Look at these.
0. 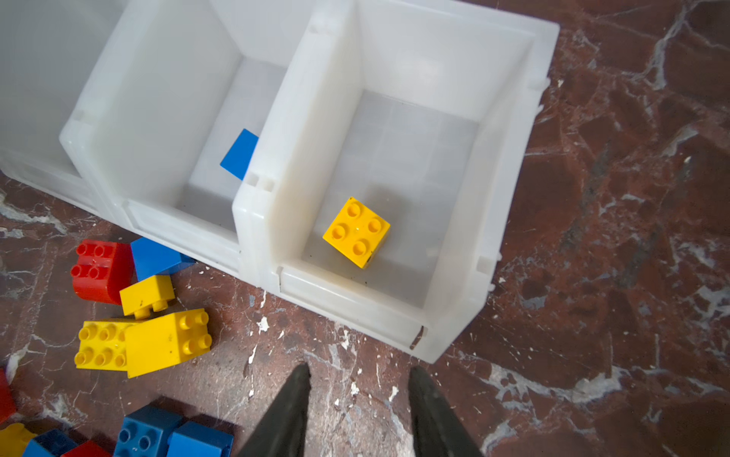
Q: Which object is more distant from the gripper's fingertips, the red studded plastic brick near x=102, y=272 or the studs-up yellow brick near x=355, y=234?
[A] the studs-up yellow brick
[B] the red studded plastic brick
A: B
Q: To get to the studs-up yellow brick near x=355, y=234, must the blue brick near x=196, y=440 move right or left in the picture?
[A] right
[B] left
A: A
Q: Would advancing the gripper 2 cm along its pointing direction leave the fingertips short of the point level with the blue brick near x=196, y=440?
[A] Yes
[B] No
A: A
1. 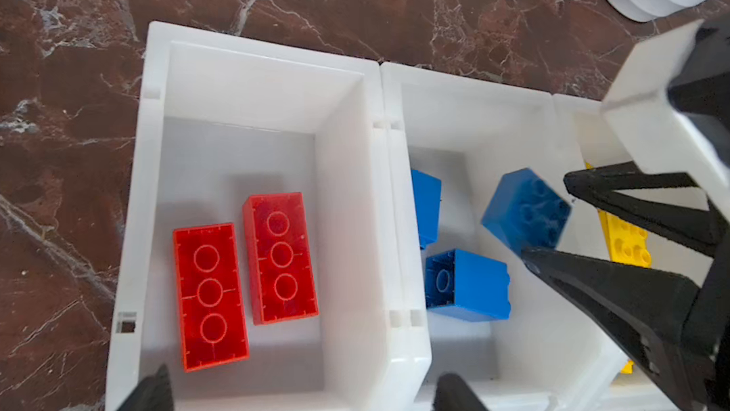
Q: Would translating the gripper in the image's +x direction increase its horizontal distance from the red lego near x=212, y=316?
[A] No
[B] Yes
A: B
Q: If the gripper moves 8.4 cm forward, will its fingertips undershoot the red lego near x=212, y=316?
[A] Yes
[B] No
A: A
